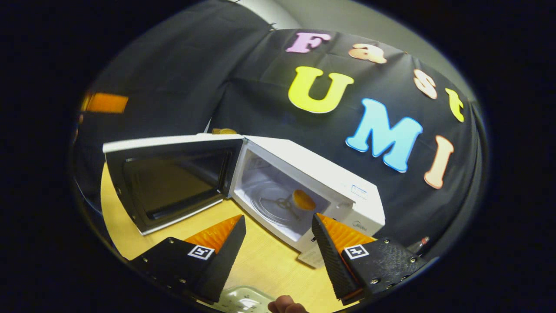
How far away from the viewer does the door at (167, 180) sit? 8.2 in
Tell me the distance from the viewpoint to the microwave at (304, 171). 11.0 in
Depth of the spot at (346, 100) from the viewer? 21.6 in
depth of the spot at (309, 175) 10.7 in
Looking at this photo, what's the depth of the spot at (213, 173)? 13.2 in
How far off is the spot at (231, 58) from whoever took this picture? 29.4 in
What depth does the camera see the spot at (176, 80) at? 28.9 in
Estimate the distance between the camera and the spot at (329, 74). 22.1 in
